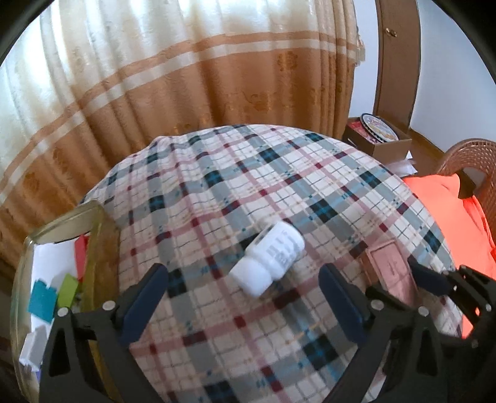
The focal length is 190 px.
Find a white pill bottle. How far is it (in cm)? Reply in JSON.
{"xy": [271, 254], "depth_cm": 13.2}
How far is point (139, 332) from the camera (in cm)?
6.6
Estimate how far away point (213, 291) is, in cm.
14.9
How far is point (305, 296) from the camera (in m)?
0.14
